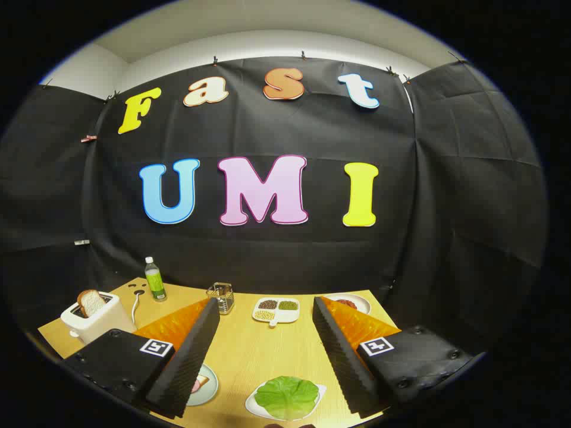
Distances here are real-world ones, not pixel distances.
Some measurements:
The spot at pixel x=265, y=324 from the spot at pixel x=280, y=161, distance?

Around 697 mm.

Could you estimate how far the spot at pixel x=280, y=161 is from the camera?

The camera is 768 mm from the spot at pixel x=280, y=161.

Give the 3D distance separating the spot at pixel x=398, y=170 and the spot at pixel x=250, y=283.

The distance is about 906 mm.

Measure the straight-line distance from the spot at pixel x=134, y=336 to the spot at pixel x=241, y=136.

Straight line: 848 mm.

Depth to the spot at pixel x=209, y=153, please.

765 mm.

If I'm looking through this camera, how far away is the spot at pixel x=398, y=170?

It's 786 mm away.

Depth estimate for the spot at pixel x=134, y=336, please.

Approximately 55 mm.

